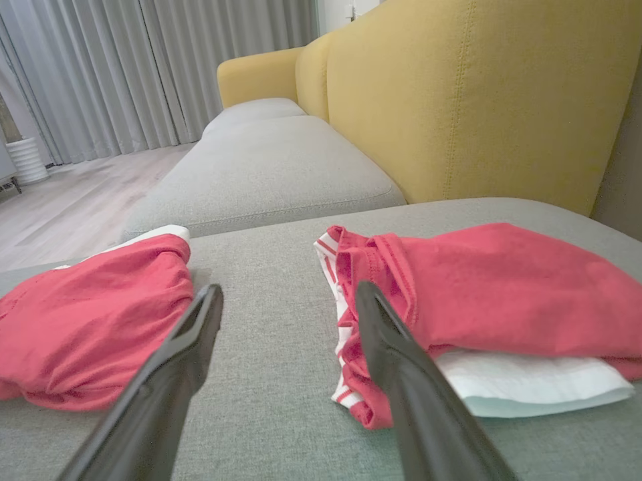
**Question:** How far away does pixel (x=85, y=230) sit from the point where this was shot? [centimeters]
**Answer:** 150.8 cm

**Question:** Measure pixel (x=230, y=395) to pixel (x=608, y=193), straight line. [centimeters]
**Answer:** 71.9 cm

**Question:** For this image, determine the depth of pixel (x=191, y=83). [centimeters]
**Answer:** 325.7 cm

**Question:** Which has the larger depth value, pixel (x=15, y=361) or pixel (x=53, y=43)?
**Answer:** pixel (x=53, y=43)

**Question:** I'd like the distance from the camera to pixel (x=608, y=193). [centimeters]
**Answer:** 61.5 cm

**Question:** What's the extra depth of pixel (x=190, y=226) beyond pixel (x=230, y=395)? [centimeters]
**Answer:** 38.7 cm

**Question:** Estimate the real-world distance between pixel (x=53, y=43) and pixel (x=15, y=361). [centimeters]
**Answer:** 404.2 cm

